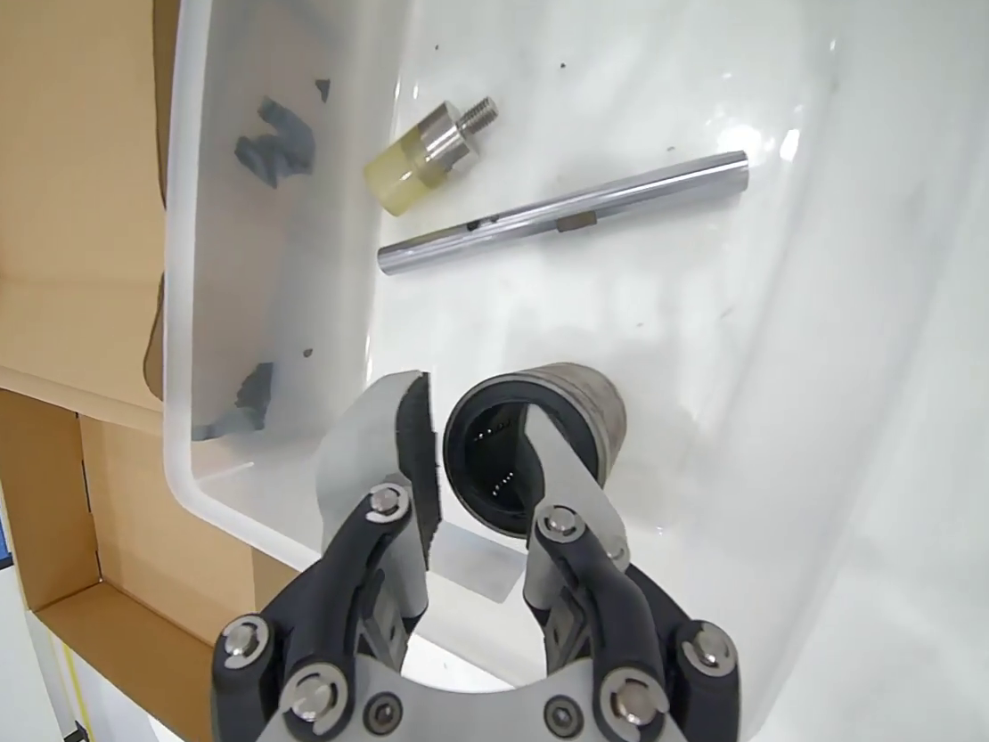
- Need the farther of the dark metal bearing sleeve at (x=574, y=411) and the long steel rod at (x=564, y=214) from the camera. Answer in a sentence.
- The long steel rod is deeper.
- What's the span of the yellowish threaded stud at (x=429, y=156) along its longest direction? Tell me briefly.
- Somewhere around 6.4cm.
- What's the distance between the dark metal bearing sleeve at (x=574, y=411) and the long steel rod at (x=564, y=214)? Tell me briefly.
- Somewhere around 9.2cm.
